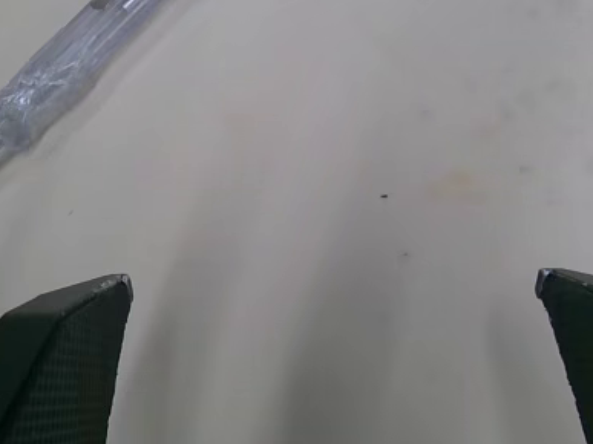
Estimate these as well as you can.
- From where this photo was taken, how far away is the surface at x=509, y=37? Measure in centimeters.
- 17.1 centimeters
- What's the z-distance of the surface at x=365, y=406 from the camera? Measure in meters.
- 0.135 meters
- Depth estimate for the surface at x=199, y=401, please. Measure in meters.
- 0.138 meters
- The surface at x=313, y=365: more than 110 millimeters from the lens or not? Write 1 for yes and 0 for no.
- 1
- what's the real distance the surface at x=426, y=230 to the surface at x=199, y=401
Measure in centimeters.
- 6.9 centimeters
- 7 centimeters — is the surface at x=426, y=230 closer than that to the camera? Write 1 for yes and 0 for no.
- 0
